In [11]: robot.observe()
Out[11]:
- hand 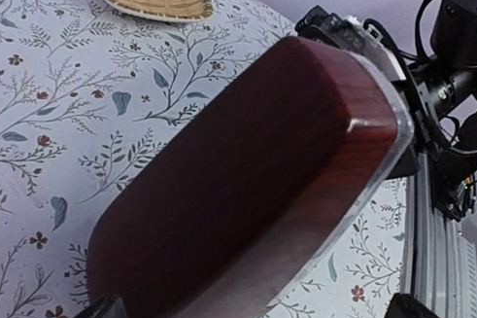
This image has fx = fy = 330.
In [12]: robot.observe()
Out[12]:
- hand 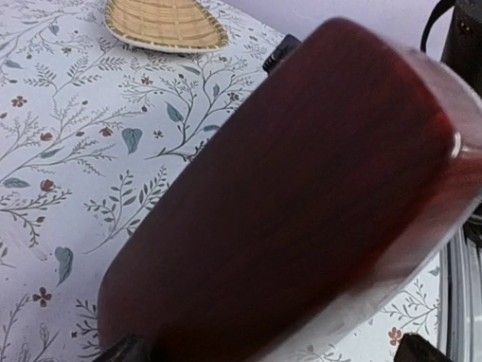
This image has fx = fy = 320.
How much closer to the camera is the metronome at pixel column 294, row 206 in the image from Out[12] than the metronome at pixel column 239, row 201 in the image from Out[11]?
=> 24 mm
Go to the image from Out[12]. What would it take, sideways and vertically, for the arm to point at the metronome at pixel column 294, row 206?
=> Right 5 mm and up 54 mm
